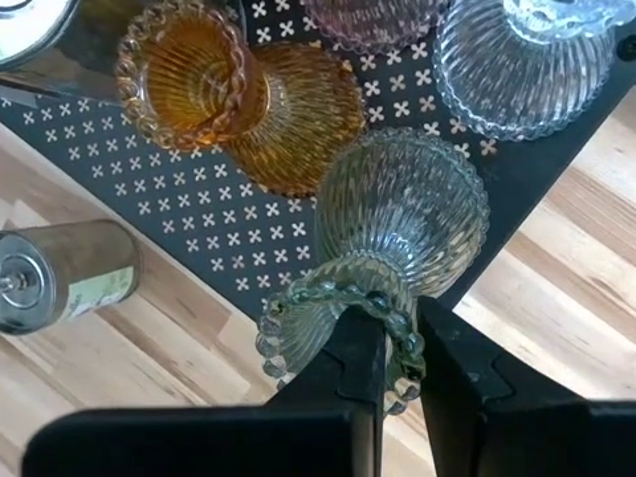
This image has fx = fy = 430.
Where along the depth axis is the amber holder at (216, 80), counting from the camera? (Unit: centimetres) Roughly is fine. About 11 cm
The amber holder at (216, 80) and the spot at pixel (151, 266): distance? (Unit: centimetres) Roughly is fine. About 31 cm
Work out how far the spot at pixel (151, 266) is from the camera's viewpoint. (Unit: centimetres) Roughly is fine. About 39 cm
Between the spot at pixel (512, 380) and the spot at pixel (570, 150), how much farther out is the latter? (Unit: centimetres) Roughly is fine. About 10 cm
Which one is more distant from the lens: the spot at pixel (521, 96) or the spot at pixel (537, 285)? The spot at pixel (537, 285)
